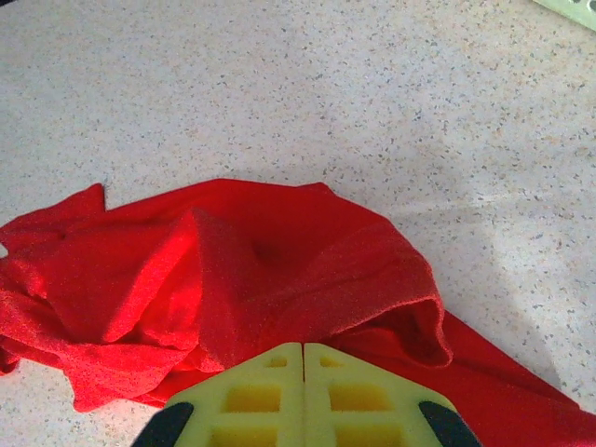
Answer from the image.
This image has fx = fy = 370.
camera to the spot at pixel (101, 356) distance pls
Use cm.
27.9cm.
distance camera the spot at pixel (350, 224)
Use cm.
27.2cm.
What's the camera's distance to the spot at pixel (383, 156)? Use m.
0.296m.
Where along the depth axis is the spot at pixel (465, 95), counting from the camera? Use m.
0.285m.
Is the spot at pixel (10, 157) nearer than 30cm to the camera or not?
No.
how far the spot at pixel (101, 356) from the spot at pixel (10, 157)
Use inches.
13.9in.
